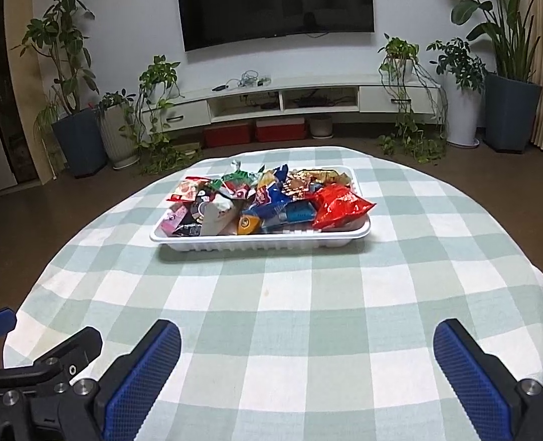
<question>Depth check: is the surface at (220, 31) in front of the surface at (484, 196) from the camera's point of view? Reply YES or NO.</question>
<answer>NO</answer>
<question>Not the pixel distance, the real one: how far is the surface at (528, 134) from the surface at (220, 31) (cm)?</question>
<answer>224</answer>
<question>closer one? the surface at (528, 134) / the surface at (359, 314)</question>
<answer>surface at (359, 314)</answer>
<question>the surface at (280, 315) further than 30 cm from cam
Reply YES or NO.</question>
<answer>NO</answer>
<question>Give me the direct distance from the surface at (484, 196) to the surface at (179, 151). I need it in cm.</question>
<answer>187</answer>
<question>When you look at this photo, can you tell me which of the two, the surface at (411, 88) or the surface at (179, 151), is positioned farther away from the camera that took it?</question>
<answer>surface at (179, 151)</answer>
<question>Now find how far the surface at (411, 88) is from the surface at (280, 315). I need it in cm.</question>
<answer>180</answer>
